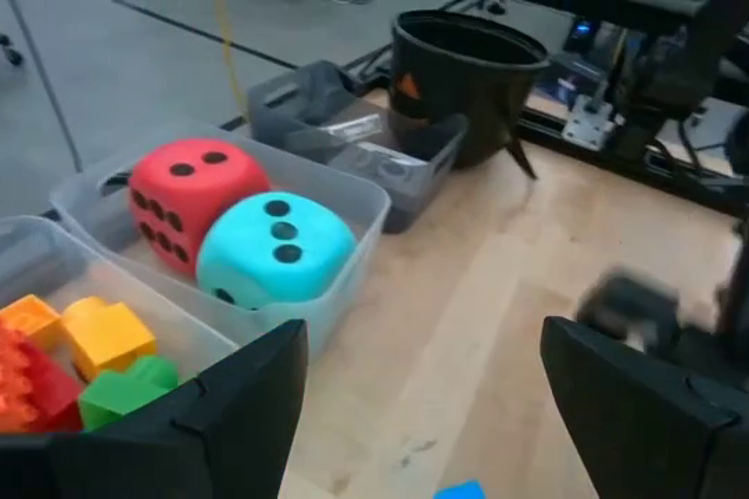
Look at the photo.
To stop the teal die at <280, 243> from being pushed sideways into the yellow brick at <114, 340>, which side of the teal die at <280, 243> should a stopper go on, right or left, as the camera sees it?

left

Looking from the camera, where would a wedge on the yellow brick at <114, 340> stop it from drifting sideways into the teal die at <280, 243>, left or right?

right

